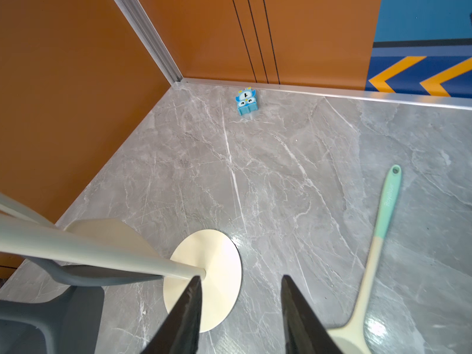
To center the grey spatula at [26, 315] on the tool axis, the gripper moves 0.167 meters to the left and 0.072 meters down.
